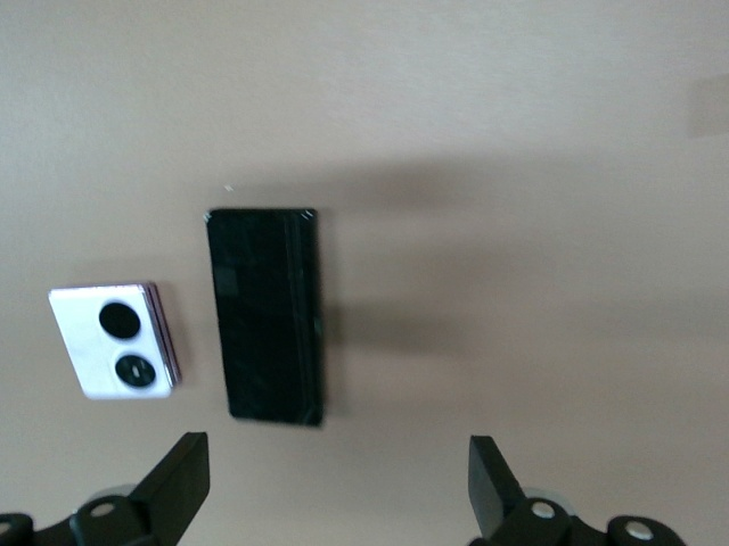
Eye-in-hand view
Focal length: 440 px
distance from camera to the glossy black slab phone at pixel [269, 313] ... 29.1 centimetres
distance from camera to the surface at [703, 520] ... 31.6 centimetres
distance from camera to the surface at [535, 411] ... 30.5 centimetres
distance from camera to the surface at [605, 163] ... 24.7 centimetres
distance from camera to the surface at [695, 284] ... 26.2 centimetres
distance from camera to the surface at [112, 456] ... 37.3 centimetres
